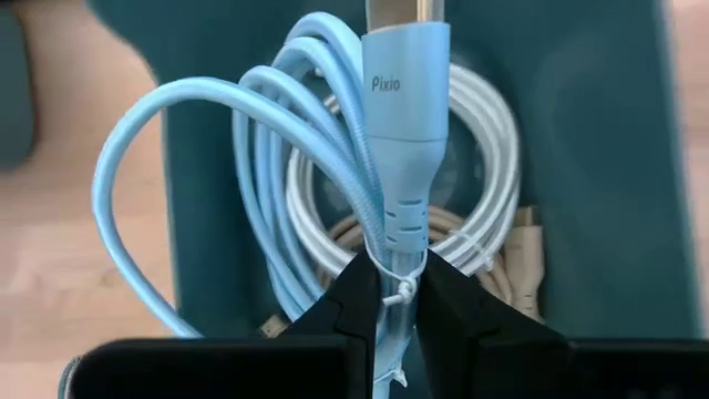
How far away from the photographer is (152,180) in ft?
0.772

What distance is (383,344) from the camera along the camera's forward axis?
94 millimetres

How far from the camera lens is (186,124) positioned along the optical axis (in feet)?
0.637

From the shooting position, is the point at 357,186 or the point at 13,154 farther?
the point at 13,154

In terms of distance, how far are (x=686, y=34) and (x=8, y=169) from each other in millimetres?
441

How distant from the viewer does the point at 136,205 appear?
0.772 feet

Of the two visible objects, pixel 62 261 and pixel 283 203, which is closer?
pixel 283 203

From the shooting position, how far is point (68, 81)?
0.238 meters

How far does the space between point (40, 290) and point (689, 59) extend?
438 millimetres

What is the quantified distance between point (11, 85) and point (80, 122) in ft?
0.156

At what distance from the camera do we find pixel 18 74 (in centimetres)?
23.6

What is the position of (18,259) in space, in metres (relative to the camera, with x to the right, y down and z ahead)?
(-0.226, 0.039, 0.238)

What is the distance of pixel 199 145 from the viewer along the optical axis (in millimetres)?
202

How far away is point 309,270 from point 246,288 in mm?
67

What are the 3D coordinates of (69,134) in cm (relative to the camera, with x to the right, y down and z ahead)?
(-19.2, -4.5, 23.8)

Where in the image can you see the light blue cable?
[334,145]

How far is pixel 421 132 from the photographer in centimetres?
7.8

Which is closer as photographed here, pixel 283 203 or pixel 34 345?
pixel 283 203
